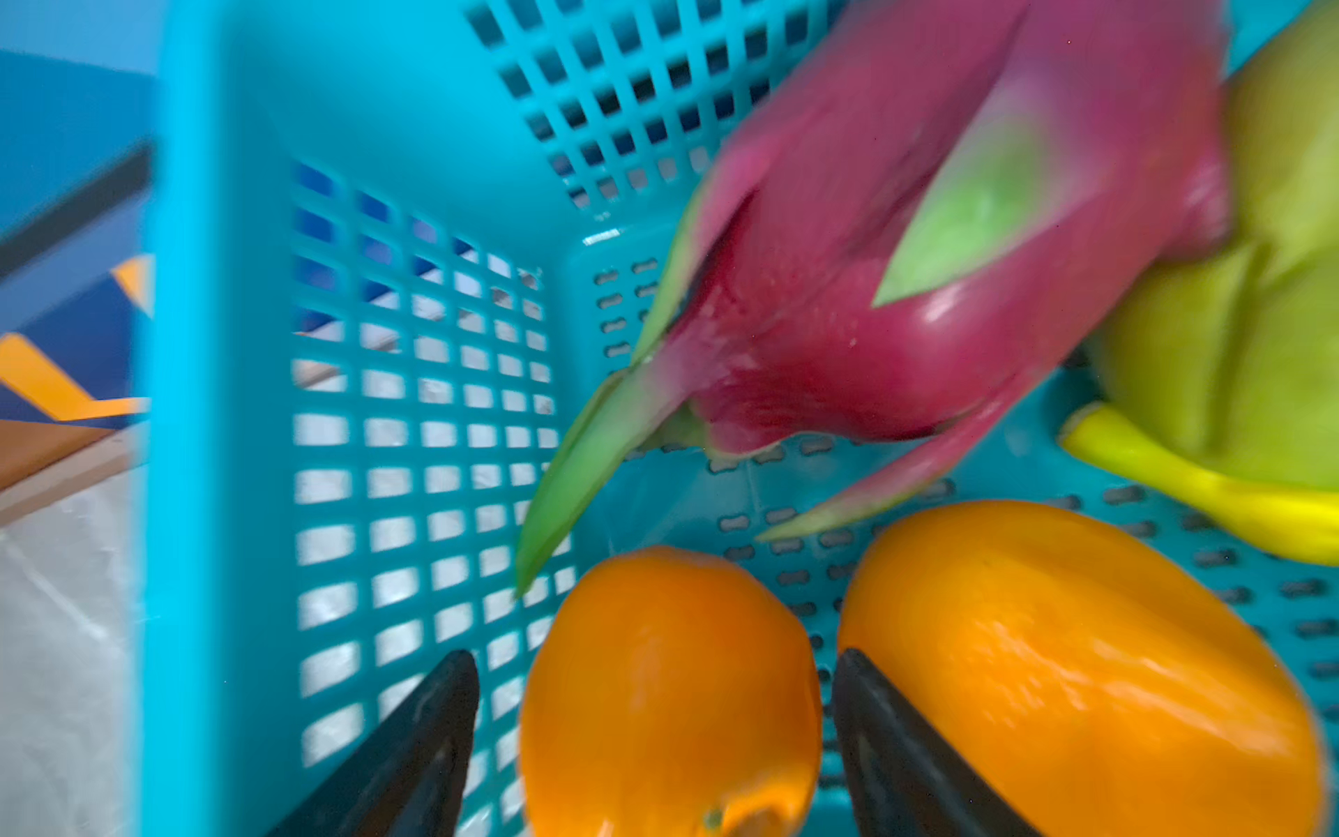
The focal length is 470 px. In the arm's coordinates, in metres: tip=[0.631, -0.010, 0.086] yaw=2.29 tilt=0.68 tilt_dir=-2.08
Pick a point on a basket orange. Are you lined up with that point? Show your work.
Basket orange: pixel (666, 696)
Spot straight below the gripper: (648, 673)
Error right in the image: about 0.005 m
Error up in the image: about 0.000 m
Image right, in the arm's axes = (cos(yaw), sin(yaw)) = (cos(2.29), sin(2.29)) = (-0.659, 0.752)
Image up, in the arm's axes = (-sin(yaw), cos(yaw)) = (-0.752, -0.659)
Move = error right * image right + error up * image up = 0.005 * (-0.659, 0.752) + 0.000 * (-0.752, -0.659) = (-0.003, 0.004) m
New position = tip + move = (0.631, -0.010) + (-0.003, 0.004) = (0.628, -0.006) m
Length of the move = sqrt((-0.003)^2 + 0.004^2) = 0.005 m
Lined up (within 0.02 m)? 0.005 < 0.02, so yes
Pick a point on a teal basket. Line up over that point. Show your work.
Teal basket: pixel (216, 362)
Spot straight below the gripper: (648, 673)
Error right in the image: about -0.066 m
Error up in the image: about 0.055 m
Image right, in the arm's axes = (cos(yaw), sin(yaw)) = (cos(2.29), sin(2.29)) = (-0.659, 0.752)
Image up, in the arm's axes = (-sin(yaw), cos(yaw)) = (-0.752, -0.659)
Move = error right * image right + error up * image up = -0.066 * (-0.659, 0.752) + 0.055 * (-0.752, -0.659) = (0.002, -0.086) m
New position = tip + move = (0.631, -0.010) + (0.002, -0.086) = (0.633, -0.096) m
Length of the move = sqrt(0.002^2 + (-0.086)^2) = 0.086 m
Lined up to begin with (within 0.02 m)? 0.086 >= 0.02, so no
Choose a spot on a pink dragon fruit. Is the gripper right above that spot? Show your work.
Pink dragon fruit: pixel (907, 252)
Spot straight below the gripper: (648, 673)
Error right in the image: about 0.049 m
Error up in the image: about 0.069 m
Image right, in the arm's axes = (cos(yaw), sin(yaw)) = (cos(2.29), sin(2.29)) = (-0.659, 0.752)
Image up, in the arm's axes = (-sin(yaw), cos(yaw)) = (-0.752, -0.659)
Move = error right * image right + error up * image up = 0.049 * (-0.659, 0.752) + 0.069 * (-0.752, -0.659) = (-0.084, -0.009) m
New position = tip + move = (0.631, -0.010) + (-0.084, -0.009) = (0.547, -0.019) m
Length of the move = sqrt((-0.084)^2 + (-0.009)^2) = 0.084 m
Lined up (within 0.02 m)? 0.084 >= 0.02, so no
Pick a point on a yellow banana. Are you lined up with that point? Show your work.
Yellow banana: pixel (1194, 501)
Spot straight below the gripper: (648, 673)
Error right in the image: about 0.123 m
Error up in the image: about 0.032 m
Image right, in the arm's axes = (cos(yaw), sin(yaw)) = (cos(2.29), sin(2.29)) = (-0.659, 0.752)
Image up, in the arm's axes = (-sin(yaw), cos(yaw)) = (-0.752, -0.659)
Move = error right * image right + error up * image up = 0.123 * (-0.659, 0.752) + 0.032 * (-0.752, -0.659) = (-0.105, 0.071) m
New position = tip + move = (0.631, -0.010) + (-0.105, 0.071) = (0.526, 0.061) m
Length of the move = sqrt((-0.105)^2 + 0.071^2) = 0.127 m
Lined up (within 0.02 m)? 0.127 >= 0.02, so no
